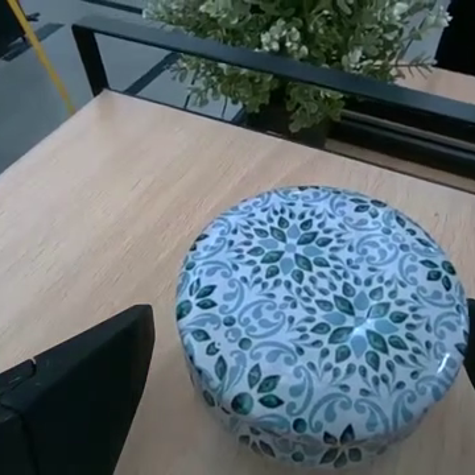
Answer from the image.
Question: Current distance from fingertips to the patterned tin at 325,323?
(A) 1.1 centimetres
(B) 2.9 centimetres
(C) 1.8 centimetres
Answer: (B)

